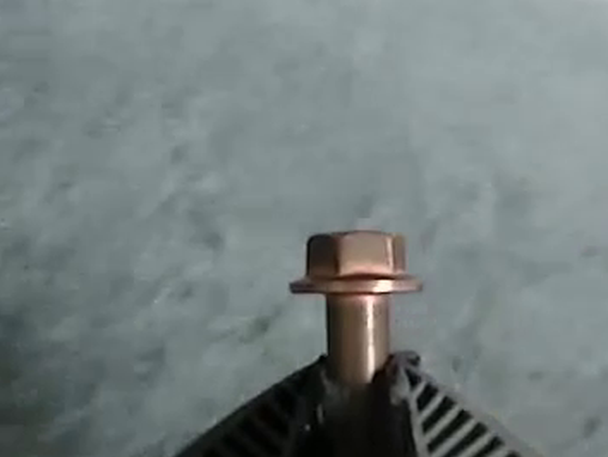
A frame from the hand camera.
Q: Can you measure the bolt at pixel x=356, y=282 to the spot at pixel x=600, y=33?
Options: 36.7 centimeters | 8.3 centimeters | 17.5 centimeters
A: 36.7 centimeters
Q: Please report the distance between the lens and the spot at pixel x=16, y=62.
Options: 29.2 centimeters | 48.1 centimeters | 79.1 centimeters
A: 29.2 centimeters
Q: Order the spot at pixel x=583, y=325 and the bolt at pixel x=356, y=282 by distance to the camera: which is closest?
Options: the bolt at pixel x=356, y=282 | the spot at pixel x=583, y=325
A: the bolt at pixel x=356, y=282
Q: Which has the larger distance to the camera, the spot at pixel x=318, y=208 or the spot at pixel x=600, y=33?
Options: the spot at pixel x=318, y=208 | the spot at pixel x=600, y=33
A: the spot at pixel x=600, y=33
Q: The spot at pixel x=318, y=246 is how far from the spot at pixel x=318, y=208?
Options: 52.5 centimeters | 93.9 centimeters | 16.4 centimeters | 29.3 centimeters
A: 16.4 centimeters
Q: Say which is nearer to the lens: the spot at pixel x=220, y=330 or the spot at pixel x=318, y=246.
Options: the spot at pixel x=220, y=330 | the spot at pixel x=318, y=246
A: the spot at pixel x=318, y=246
Q: How far off is the spot at pixel x=78, y=440 from whoever took this picture?
Options: 10.9 centimeters | 20.5 centimeters
A: 20.5 centimeters
